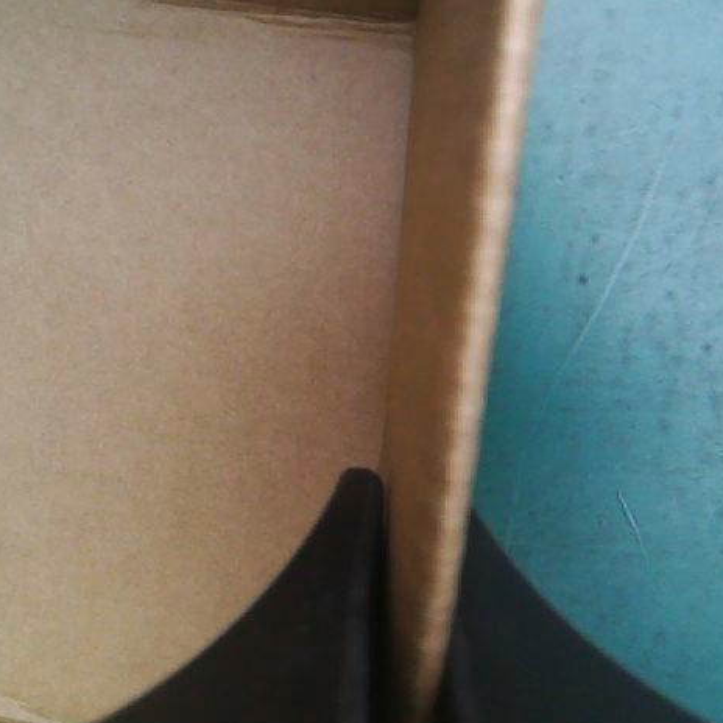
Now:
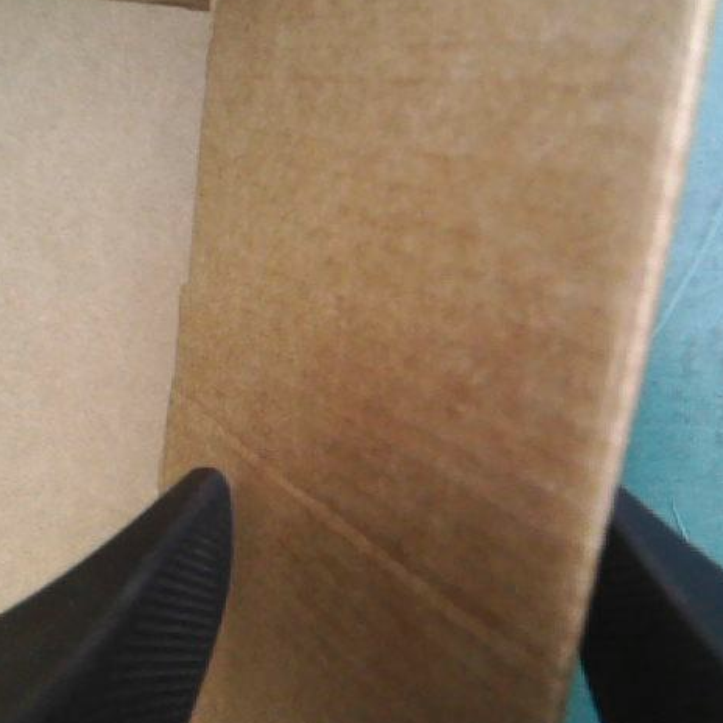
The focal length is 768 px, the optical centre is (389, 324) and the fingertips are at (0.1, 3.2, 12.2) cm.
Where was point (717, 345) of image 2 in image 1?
[654, 329]
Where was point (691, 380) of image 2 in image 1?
[630, 367]
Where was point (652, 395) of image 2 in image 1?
[591, 382]
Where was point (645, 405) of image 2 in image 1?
[584, 394]
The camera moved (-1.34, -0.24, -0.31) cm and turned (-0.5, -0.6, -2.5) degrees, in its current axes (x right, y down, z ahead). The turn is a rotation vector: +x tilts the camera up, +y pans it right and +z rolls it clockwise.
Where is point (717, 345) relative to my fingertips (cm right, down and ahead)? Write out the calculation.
Match in image 1: (654, 329)
Lens distortion: small
Without the rotation = (654, 329) rotated by (0.5, 0.6, 2.5) degrees = (663, 334)
Parallax in x = 663 - 717 = -54 px
Pixels from centre = 663 - 389 = 274 px
Depth = (focal length * move right - pixels from centre * move ahead) / parallax = (768 * (-1.34) - 274 * (-0.31)) / (-54) = (-1029.12 - (-84.94)) / (-54) = -944.18 / (-54) = 17.5 cm
Right of the camera = (x - centre x) * depth / focal length = (717 - 389) * 17.5 / 768 = 7.5 cm
Down from the camera = (y - centre y) * depth / focal length = (345 - 324) * 17.5 / 768 = 0.5 cm
From the fingertips = (right, down, depth) - fingertips = (7.5, 0.5, 17.5) - (0.1, 3.2, 12.2) = (7.4, -2.7, 5.3) cm
Between the fingers? no
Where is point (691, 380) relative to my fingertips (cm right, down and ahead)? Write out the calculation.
Match in image 1: (630, 367)
Lens distortion: small
Without the rotation = (630, 367) rotated by (0.5, 0.6, 2.5) degrees = (637, 371)
Parallax in x = 637 - 691 = -54 px
Pixels from centre = 637 - 389 = 248 px
Depth = (focal length * move right - pixels from centre * move ahead) / parallax = (768 * (-1.34) - 248 * (-0.31)) / (-54) = (-1029.12 - (-76.88)) / (-54) = -952.24 / (-54) = 17.6 cm
Right of the camera = (x - centre x) * depth / focal length = (691 - 389) * 17.6 / 768 = 6.9 cm
Down from the camera = (y - centre y) * depth / focal length = (380 - 324) * 17.6 / 768 = 1.3 cm
From the fingertips = (right, down, depth) - fingertips = (6.9, 1.3, 17.6) - (0.1, 3.2, 12.2) = (6.8, -1.9, 5.4) cm
Between the fingers? no
